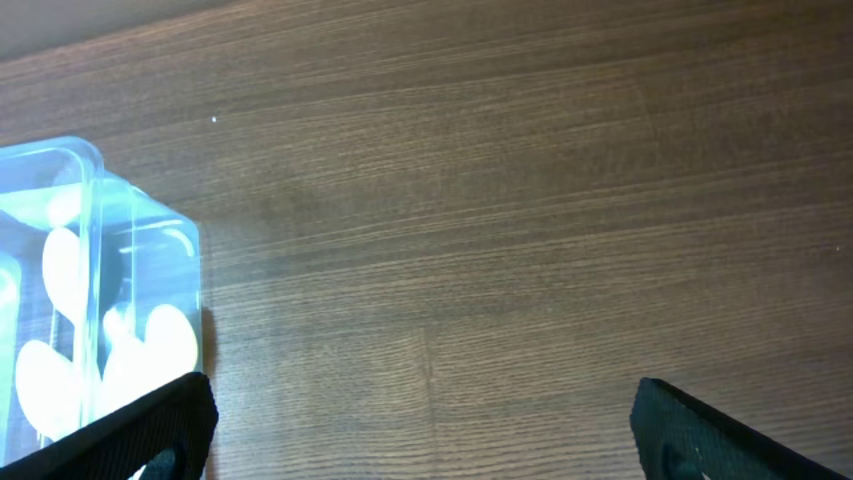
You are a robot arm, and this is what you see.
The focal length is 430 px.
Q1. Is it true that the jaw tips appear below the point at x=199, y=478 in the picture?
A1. no

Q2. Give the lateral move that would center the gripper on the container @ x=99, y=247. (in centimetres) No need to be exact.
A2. left 15cm

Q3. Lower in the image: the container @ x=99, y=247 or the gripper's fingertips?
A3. the gripper's fingertips

